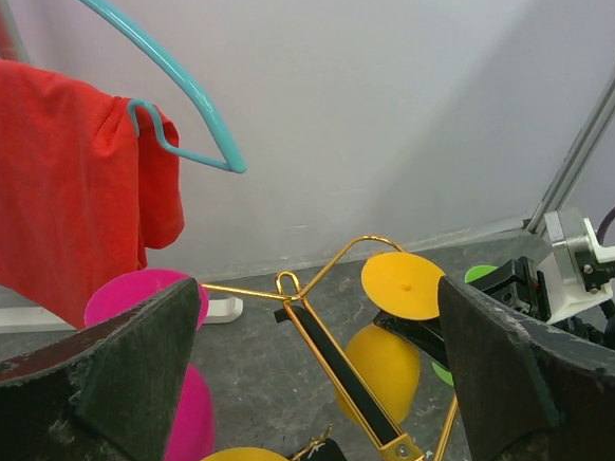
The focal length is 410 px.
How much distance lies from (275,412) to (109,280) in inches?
12.13

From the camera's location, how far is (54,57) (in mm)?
446

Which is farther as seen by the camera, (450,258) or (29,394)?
(450,258)

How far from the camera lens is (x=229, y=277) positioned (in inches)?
27.48

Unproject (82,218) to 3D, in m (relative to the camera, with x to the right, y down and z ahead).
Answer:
(-0.159, -0.009, 0.297)

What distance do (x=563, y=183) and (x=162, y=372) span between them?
0.955 metres

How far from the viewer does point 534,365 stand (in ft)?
0.262

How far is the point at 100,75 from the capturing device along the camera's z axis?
0.468m

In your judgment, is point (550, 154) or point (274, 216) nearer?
point (274, 216)

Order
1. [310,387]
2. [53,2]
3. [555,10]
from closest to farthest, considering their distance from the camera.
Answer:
1. [53,2]
2. [310,387]
3. [555,10]

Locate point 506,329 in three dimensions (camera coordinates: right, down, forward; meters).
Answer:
(0.046, 0.023, 0.093)

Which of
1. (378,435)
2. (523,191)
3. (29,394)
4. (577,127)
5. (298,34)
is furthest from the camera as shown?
(523,191)

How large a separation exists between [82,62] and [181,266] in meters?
0.322

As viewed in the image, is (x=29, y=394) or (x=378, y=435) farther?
(x=378, y=435)

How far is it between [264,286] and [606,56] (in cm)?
71.2

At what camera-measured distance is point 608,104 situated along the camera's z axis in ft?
2.450

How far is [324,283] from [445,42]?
41.7 centimetres

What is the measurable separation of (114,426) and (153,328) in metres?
0.026

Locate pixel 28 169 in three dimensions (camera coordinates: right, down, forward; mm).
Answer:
(-202, -44, 303)

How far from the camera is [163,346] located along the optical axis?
116 millimetres

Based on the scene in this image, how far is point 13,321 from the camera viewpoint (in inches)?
22.47

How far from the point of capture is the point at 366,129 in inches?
23.94

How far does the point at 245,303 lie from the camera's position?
0.661m
